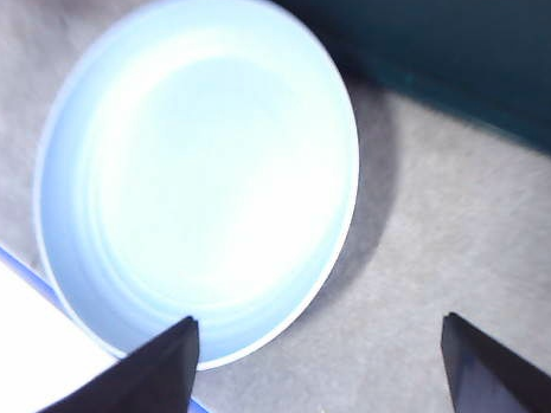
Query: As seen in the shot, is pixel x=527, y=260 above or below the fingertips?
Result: above
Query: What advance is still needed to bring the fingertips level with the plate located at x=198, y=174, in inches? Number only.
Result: 7.3
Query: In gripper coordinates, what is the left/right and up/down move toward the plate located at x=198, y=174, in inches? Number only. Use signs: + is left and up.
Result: (2.7, -0.9)
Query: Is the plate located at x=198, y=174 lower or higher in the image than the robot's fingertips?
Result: higher
